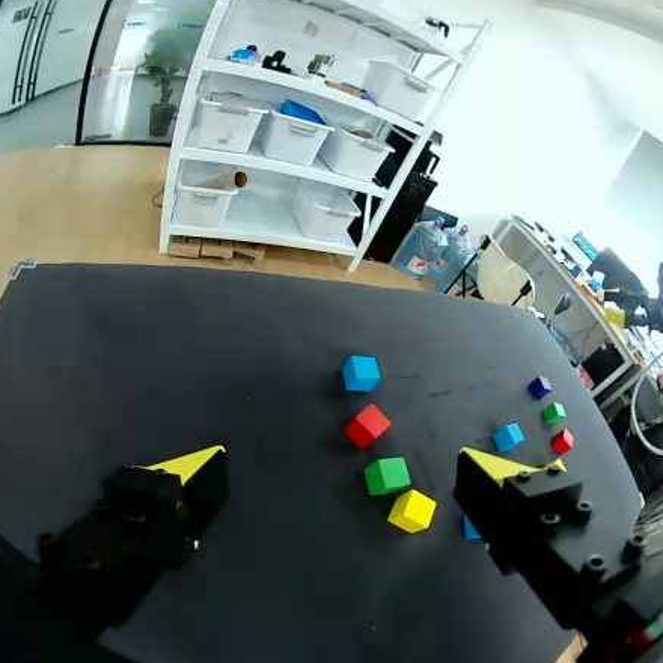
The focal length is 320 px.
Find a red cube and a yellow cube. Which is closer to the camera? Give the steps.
Red cube: at (368, 424), depth ≈ 30.3 cm
Yellow cube: at (412, 511), depth ≈ 25.3 cm
Comparison: 25.3 < 30.3
Closer: yellow cube
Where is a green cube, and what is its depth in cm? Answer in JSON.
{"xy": [384, 473], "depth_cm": 27.2}
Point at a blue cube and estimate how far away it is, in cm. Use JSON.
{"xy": [362, 374], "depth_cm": 34.7}
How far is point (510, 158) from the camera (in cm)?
198.2
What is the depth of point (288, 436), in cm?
29.3
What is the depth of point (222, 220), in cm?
142.0
